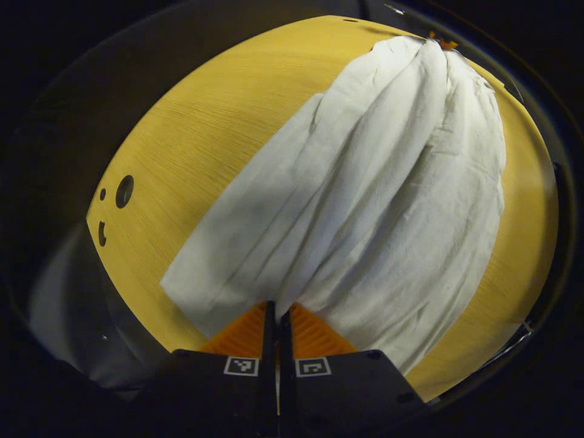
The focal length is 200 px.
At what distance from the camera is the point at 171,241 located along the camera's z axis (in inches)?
6.37

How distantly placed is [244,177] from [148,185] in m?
0.137

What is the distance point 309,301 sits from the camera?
0.132 meters

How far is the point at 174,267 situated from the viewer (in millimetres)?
156

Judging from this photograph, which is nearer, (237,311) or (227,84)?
(237,311)

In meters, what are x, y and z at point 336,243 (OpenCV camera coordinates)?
(0.031, 0.019, 0.133)

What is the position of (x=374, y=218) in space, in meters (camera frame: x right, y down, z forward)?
(0.058, -0.001, 0.129)

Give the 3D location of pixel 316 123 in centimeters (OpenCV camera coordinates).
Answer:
(2.2, -9.6, 15.3)

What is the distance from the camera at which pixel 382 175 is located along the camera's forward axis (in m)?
0.130

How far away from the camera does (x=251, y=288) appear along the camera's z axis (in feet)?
0.463

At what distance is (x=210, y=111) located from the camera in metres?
0.185

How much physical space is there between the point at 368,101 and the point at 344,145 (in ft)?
0.227

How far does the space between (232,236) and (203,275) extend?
0.049m

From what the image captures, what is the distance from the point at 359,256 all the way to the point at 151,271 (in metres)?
0.204

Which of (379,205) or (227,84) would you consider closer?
(379,205)

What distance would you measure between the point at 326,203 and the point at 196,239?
0.382 feet

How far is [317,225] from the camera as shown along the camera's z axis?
0.135 meters

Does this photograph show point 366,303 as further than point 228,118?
No

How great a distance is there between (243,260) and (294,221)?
0.174 feet

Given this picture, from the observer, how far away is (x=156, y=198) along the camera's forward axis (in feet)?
0.584

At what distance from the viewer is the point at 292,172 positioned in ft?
0.492
